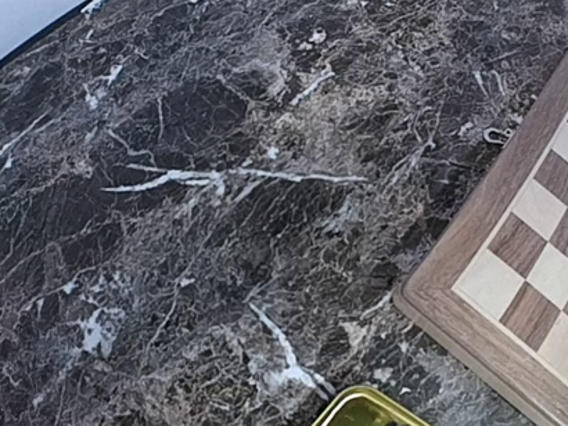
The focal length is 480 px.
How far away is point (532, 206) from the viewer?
0.867 ft

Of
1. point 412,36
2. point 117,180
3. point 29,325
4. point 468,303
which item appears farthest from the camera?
point 412,36

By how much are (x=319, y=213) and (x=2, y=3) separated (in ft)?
1.05

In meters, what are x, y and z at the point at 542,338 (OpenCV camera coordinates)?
(0.144, 0.071, 0.233)

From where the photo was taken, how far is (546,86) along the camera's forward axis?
0.990 ft

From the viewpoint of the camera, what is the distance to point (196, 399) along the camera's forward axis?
249 mm

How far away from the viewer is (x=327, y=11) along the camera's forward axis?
0.36 meters

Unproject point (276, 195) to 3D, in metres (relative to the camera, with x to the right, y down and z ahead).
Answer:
(-0.005, -0.011, 0.296)

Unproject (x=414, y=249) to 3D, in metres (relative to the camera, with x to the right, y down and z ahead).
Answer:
(0.080, 0.023, 0.282)

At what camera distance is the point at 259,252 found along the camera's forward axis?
28.2cm

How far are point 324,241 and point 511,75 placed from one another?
0.21m

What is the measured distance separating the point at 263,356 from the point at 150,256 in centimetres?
9.1

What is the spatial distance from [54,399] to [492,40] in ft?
1.35

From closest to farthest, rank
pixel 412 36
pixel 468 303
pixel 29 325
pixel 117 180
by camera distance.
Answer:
pixel 468 303 → pixel 29 325 → pixel 117 180 → pixel 412 36

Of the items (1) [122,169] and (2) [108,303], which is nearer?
(2) [108,303]

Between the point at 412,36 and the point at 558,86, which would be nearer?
the point at 558,86

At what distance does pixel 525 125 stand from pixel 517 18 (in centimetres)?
14.2

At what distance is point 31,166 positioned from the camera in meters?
0.31

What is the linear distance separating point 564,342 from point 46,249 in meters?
0.32

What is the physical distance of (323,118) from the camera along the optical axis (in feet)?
1.04

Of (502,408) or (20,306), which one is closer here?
(502,408)

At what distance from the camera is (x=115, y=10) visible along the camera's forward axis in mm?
365

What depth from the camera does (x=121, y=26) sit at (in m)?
0.36
